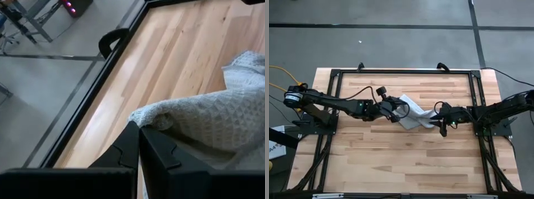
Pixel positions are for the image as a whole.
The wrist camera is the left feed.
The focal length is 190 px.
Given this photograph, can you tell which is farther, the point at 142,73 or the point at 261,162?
the point at 142,73

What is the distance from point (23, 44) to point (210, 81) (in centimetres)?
455.5

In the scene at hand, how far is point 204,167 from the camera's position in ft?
0.195

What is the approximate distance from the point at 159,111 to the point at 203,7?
52.4cm

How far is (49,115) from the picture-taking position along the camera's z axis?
7.275 feet

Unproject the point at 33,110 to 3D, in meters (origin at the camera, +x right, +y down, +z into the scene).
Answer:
(-1.353, 0.145, 2.452)

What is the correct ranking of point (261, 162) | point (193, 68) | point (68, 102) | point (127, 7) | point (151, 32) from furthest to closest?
point (127, 7) → point (68, 102) → point (151, 32) → point (193, 68) → point (261, 162)

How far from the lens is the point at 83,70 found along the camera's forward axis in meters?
2.484

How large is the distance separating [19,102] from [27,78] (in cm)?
54.8

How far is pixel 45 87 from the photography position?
268.1 cm

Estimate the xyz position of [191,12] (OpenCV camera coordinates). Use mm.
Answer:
(167, -248, 535)

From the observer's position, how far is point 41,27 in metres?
3.390

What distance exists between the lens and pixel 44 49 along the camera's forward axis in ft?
11.401

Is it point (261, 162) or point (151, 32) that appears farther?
point (151, 32)

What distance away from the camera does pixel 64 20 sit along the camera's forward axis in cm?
375.2

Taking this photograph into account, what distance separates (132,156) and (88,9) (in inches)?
165.19

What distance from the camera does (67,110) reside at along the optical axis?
2.136 meters

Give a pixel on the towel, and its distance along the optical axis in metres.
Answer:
(150, 120), 0.104 metres
